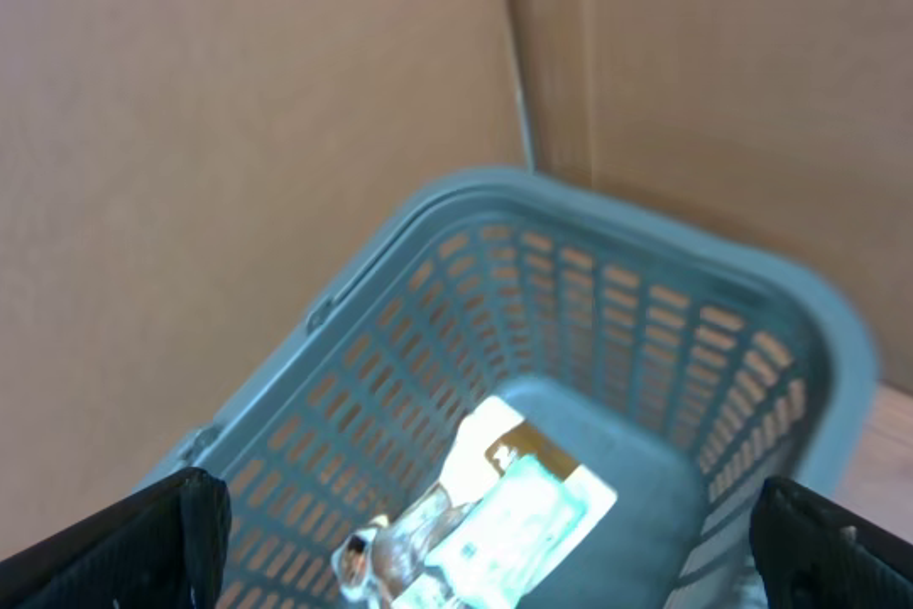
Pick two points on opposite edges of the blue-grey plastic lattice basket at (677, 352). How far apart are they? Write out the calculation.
True size ≈ 34.4 cm
Edges: (242, 388), (873, 388)
Size in the image = 873 − 242 = 631 px
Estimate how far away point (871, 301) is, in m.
0.50
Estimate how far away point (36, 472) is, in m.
0.37
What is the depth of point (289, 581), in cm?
41.6
